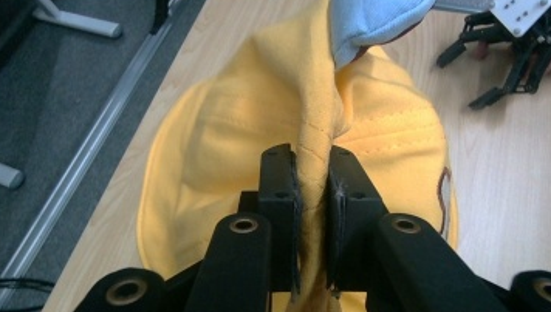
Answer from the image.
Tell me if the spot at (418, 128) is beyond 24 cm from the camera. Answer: No
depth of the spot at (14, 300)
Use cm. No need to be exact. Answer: Roughly 108 cm
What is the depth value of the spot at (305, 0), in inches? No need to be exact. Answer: Roughly 23 in
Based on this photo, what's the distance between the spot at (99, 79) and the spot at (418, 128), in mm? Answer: Roughly 1561 mm
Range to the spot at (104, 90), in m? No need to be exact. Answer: Roughly 1.41 m
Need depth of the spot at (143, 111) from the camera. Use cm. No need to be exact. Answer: Roughly 134 cm
